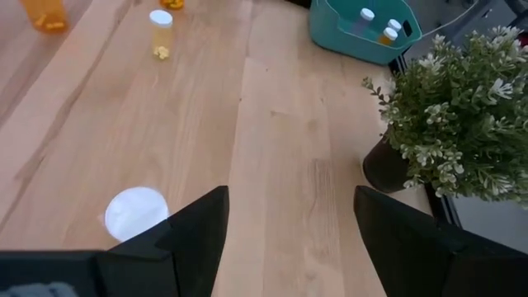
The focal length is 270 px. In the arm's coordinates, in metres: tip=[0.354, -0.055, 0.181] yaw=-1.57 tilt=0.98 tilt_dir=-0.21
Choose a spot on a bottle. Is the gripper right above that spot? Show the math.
Bottle: at (43, 12)
Spot straight below the gripper: (218, 272)
Error right in the image: about -0.244 m
Error up in the image: about 0.268 m
Image right, in the arm's axes = (cos(yaw), sin(yaw)) = (cos(-1.57), sin(-1.57)) = (0.001, -1.000)
Image up, in the arm's axes = (-sin(yaw), cos(yaw)) = (1.000, 0.001)
Move = error right * image right + error up * image up = -0.244 * (0.001, -1.000) + 0.268 * (1.000, 0.001) = (0.268, 0.244) m
Goal = tip + move = (0.354, -0.055) + (0.268, 0.244) = (0.622, 0.189) m
Length of the move = sqrt(0.268^2 + 0.244^2) = 0.362 m
Lined up (within 0.02 m)? 0.362 >= 0.02, so no
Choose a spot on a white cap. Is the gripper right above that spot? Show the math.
White cap: at (160, 16)
Spot straight below the gripper: (218, 272)
Error right in the image: about -0.111 m
Error up in the image: about 0.275 m
Image right, in the arm's axes = (cos(yaw), sin(yaw)) = (cos(-1.57), sin(-1.57)) = (0.001, -1.000)
Image up, in the arm's axes = (-sin(yaw), cos(yaw)) = (1.000, 0.001)
Move = error right * image right + error up * image up = -0.111 * (0.001, -1.000) + 0.275 * (1.000, 0.001) = (0.275, 0.111) m
Goal = tip + move = (0.354, -0.055) + (0.275, 0.111) = (0.629, 0.056) m
Length of the move = sqrt(0.275^2 + 0.111^2) = 0.297 m
Lined up (within 0.02 m)? 0.297 >= 0.02, so no
